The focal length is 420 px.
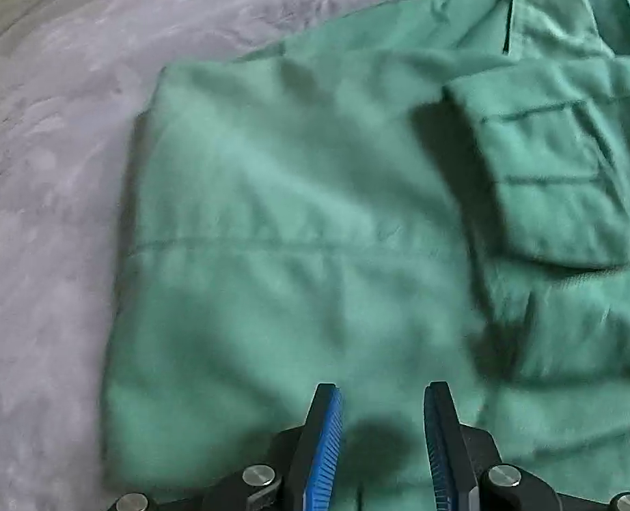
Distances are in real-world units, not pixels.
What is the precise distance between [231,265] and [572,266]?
13.1cm

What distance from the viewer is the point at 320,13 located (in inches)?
9.12

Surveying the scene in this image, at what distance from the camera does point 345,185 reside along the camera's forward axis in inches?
6.62

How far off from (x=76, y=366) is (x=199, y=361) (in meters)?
0.08

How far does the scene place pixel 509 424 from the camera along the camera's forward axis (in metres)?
0.12

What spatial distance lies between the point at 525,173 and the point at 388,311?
3.10 inches

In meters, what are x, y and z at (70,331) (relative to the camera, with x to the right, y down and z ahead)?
(-0.121, 0.035, 0.180)

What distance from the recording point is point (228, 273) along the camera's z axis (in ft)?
0.53

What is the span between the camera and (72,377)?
6.70 inches

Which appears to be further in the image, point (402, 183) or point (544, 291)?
point (402, 183)

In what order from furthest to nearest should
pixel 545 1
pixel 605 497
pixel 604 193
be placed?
1. pixel 545 1
2. pixel 604 193
3. pixel 605 497

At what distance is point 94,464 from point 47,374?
5.2cm

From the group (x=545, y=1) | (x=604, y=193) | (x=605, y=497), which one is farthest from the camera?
(x=545, y=1)

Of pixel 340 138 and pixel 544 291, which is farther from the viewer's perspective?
pixel 340 138

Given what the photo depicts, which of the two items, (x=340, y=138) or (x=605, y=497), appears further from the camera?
(x=340, y=138)

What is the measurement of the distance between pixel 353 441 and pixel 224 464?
47mm

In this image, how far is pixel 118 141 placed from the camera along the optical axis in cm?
22.5

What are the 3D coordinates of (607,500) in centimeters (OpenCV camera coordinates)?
(9.5, 8.3, 9.8)

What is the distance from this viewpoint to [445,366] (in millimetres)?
133

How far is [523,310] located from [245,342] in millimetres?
100

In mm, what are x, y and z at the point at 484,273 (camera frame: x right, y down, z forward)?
(61, 6, 144)

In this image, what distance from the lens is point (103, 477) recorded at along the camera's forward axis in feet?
0.49

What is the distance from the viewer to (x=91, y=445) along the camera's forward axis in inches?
6.13
